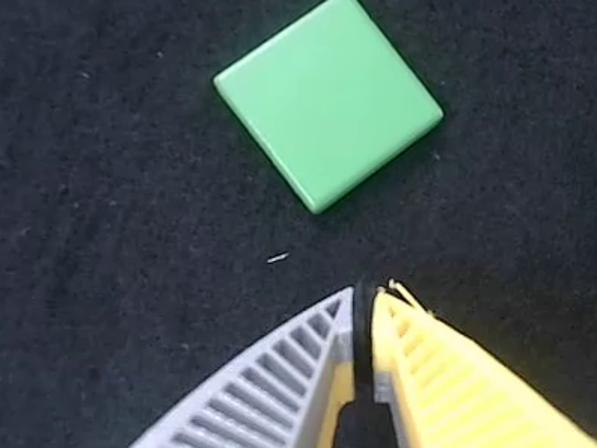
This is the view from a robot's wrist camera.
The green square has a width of 3.5 centimetres.
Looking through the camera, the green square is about 14.4 centimetres away.
